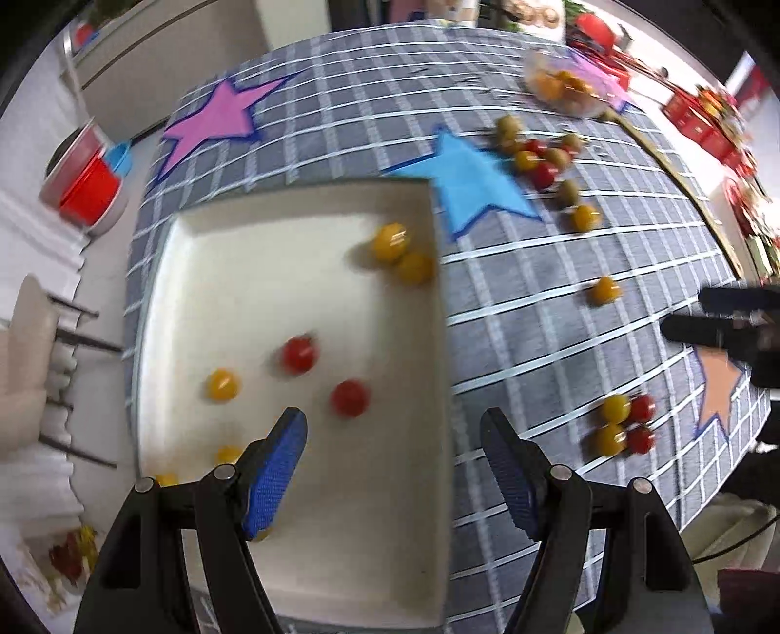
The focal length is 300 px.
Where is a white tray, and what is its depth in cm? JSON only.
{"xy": [256, 271], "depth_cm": 20.4}
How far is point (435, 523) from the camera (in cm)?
16.0
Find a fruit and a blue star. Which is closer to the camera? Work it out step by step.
Fruit: pixel (391, 241), depth ≈ 18.4 cm
Blue star: pixel (472, 183), depth ≈ 22.1 cm
Compare the depths: 18.4 < 22.1
Answer: fruit
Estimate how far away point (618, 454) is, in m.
0.167
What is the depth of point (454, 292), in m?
0.199
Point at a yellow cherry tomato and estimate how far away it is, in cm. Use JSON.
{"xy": [223, 386], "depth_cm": 16.5}
